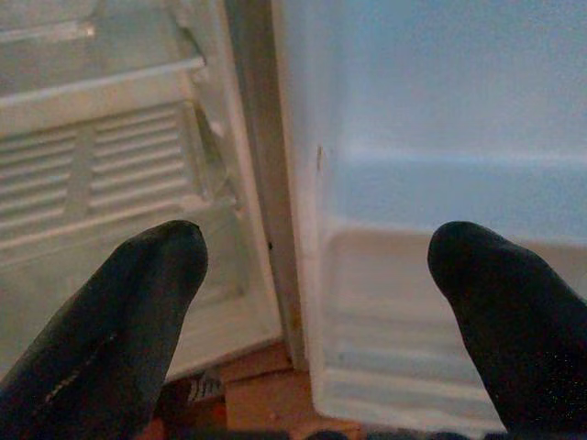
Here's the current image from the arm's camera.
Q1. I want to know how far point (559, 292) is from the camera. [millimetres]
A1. It's roughly 66 millimetres from the lens.

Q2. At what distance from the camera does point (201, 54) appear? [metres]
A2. Estimated at 0.355 metres.

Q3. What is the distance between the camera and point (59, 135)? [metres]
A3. It's about 0.540 metres away.

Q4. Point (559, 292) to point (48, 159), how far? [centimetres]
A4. Roughly 58.5 centimetres.

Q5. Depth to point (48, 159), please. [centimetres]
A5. It's 49.8 centimetres away.

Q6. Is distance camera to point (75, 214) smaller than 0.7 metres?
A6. Yes.

